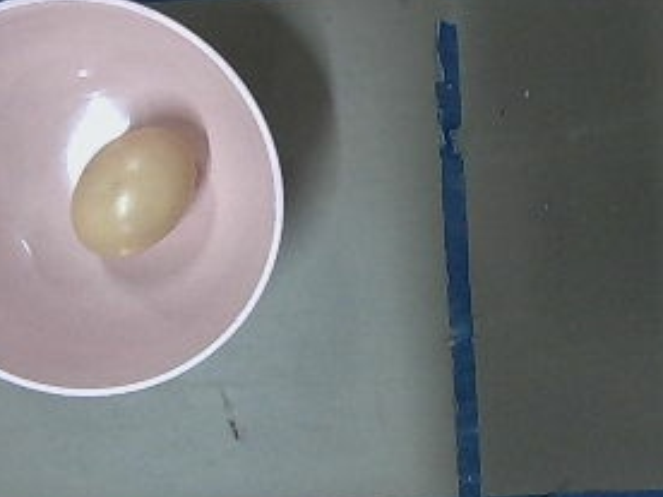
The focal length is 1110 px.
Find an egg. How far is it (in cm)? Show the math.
Pixel: (135, 188)
Edge pixels: (82, 243), (186, 140)
Size in the image = sqrt((186 - 82)^2 + (243 - 140)^2) = 146 px
Real size: about 5.7 cm
Distance = focal length * real size / size in the image = 1110 * 5.7 / 146 = 43.3 cm
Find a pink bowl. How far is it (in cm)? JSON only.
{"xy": [8, 104], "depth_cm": 44.2}
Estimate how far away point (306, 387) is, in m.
0.482
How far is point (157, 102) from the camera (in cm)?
44.9
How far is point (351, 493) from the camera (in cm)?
49.0
